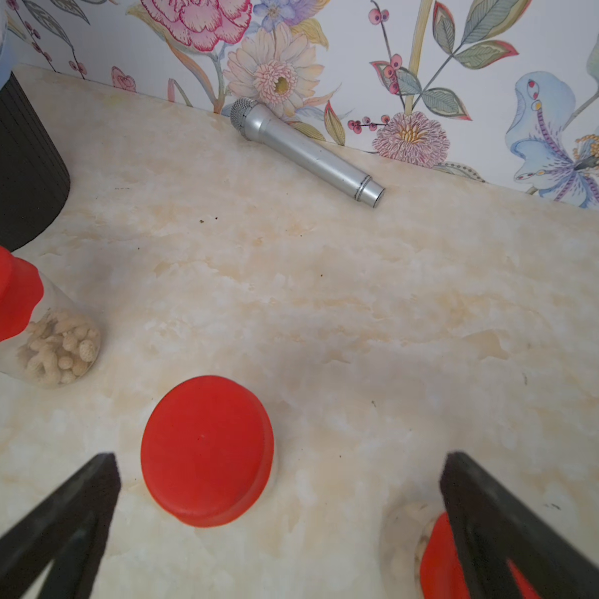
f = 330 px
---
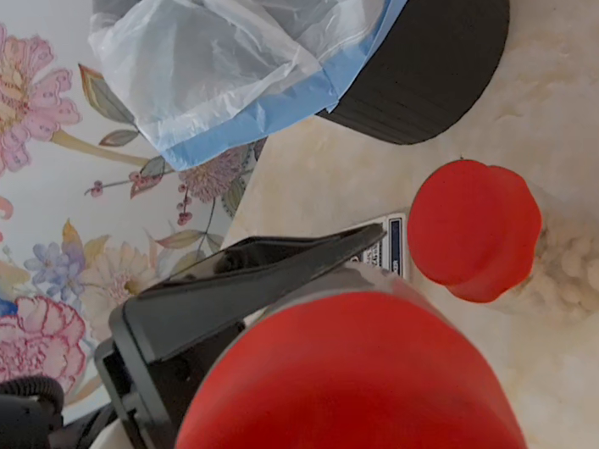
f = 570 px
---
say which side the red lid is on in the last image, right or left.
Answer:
right
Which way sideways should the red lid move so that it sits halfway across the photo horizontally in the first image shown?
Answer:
right
